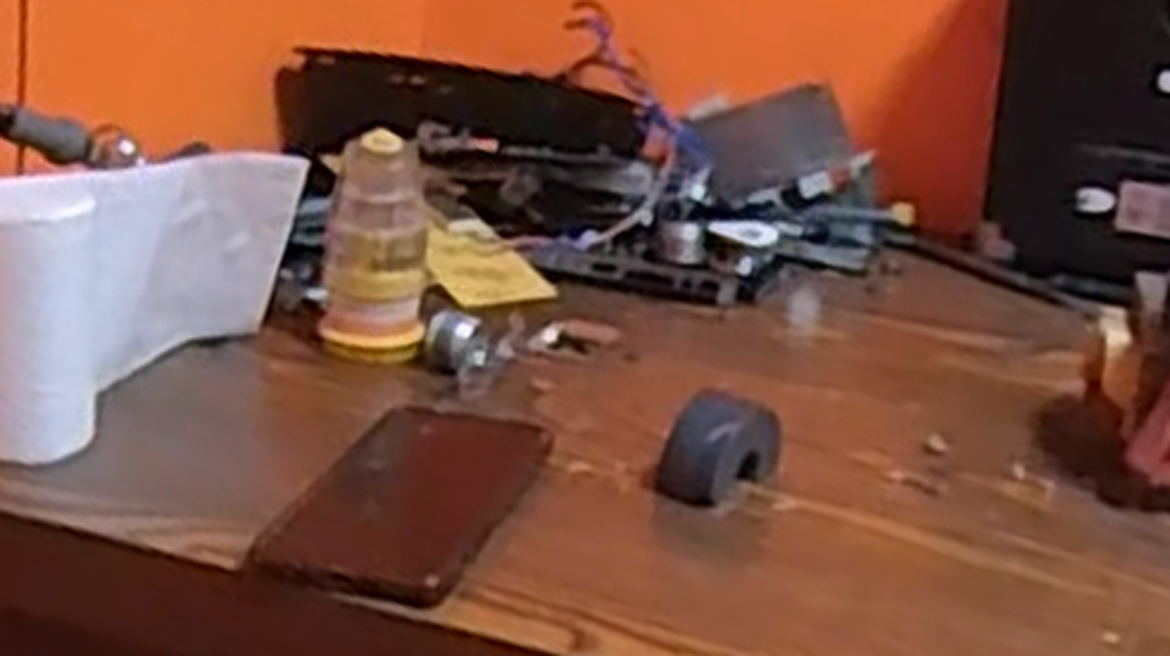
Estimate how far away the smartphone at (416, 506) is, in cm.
72.8
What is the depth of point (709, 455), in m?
0.75
